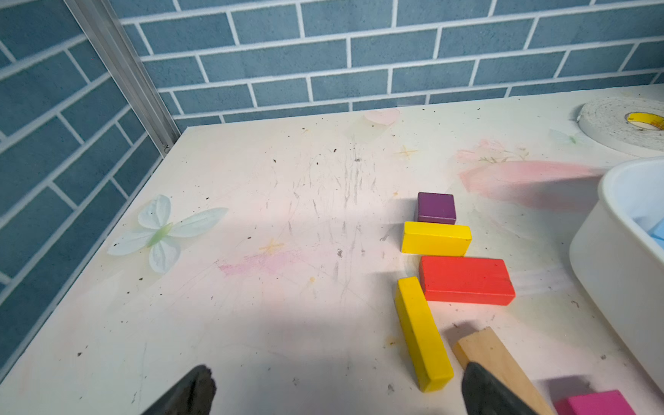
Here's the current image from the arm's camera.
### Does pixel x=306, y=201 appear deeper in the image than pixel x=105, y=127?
no

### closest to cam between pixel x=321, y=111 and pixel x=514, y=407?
pixel x=514, y=407

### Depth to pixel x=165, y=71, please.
about 393 millimetres

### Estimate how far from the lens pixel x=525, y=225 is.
about 224 millimetres

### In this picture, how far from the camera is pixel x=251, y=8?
about 346 millimetres

